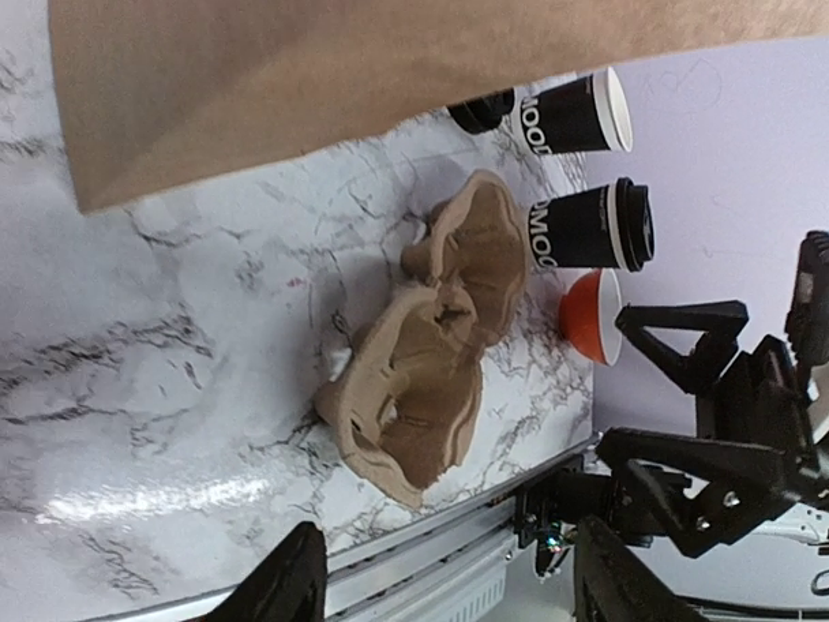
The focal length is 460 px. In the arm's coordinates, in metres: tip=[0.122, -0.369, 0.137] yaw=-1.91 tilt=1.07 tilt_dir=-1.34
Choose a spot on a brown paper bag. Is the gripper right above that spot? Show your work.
Brown paper bag: at (195, 72)
Going straight down, the gripper lands at: (189, 447)
Offset right in the picture: about -0.047 m
Offset up in the picture: about 0.099 m
Picture right, in the arm's axes = (cos(yaw), sin(yaw)) = (cos(-1.91), sin(-1.91)) = (-0.333, -0.943)
Picture up, in the arm's axes = (-sin(yaw), cos(yaw)) = (0.943, -0.333)
Move = offset right * picture right + offset up * picture up = -0.047 * (-0.333, -0.943) + 0.099 * (0.943, -0.333) = (0.109, 0.011) m
Target = tip + move = (0.122, -0.369) + (0.109, 0.011) = (0.231, -0.358) m
Distance to move = sqrt(0.109^2 + 0.011^2) = 0.110 m
Lined up (within 0.02 m)? 0.110 >= 0.02, so no
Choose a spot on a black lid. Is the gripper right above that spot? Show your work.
Black lid: at (634, 212)
Going straight down, the gripper lands at: (189, 447)
Offset right in the picture: about 0.312 m
Offset up in the picture: about 0.145 m
Picture right, in the arm's axes = (cos(yaw), sin(yaw)) = (cos(-1.91), sin(-1.91)) = (-0.333, -0.943)
Picture up, in the arm's axes = (-sin(yaw), cos(yaw)) = (0.943, -0.333)
Move = offset right * picture right + offset up * picture up = 0.312 * (-0.333, -0.943) + 0.145 * (0.943, -0.333) = (0.033, -0.343) m
Target = tip + move = (0.122, -0.369) + (0.033, -0.343) = (0.155, -0.712) m
Distance to move = sqrt(0.033^2 + (-0.343)^2) = 0.345 m
Lined up (within 0.02 m)? 0.345 >= 0.02, so no
